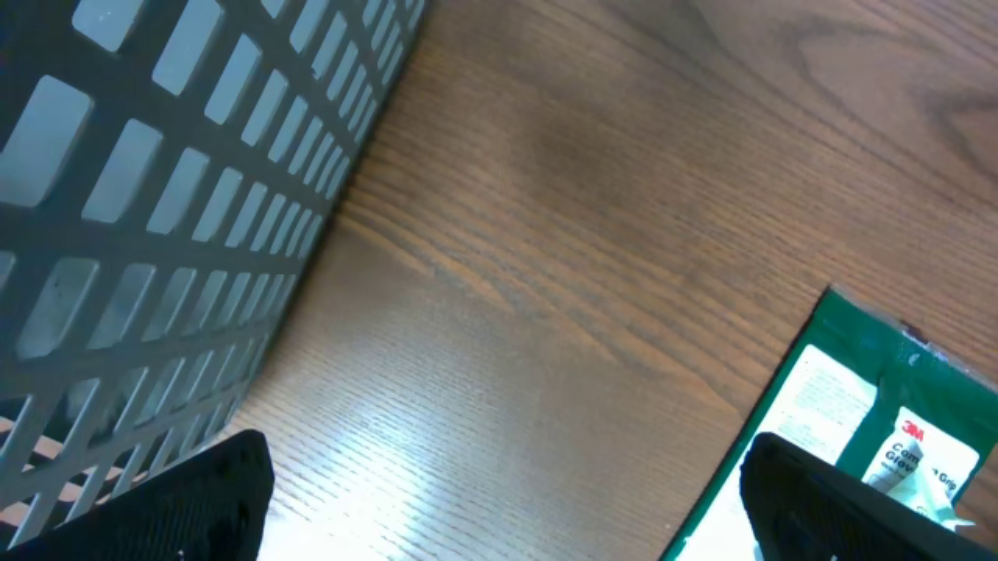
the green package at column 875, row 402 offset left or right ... Right 24 cm.
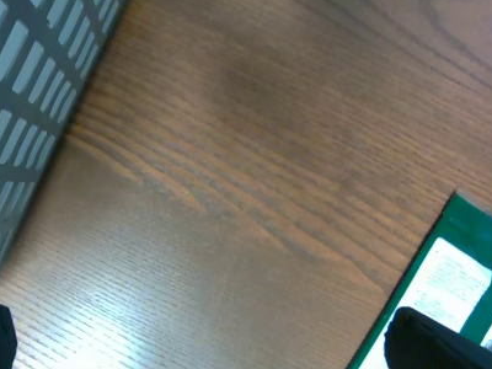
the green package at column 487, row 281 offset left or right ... Right 24 cm.
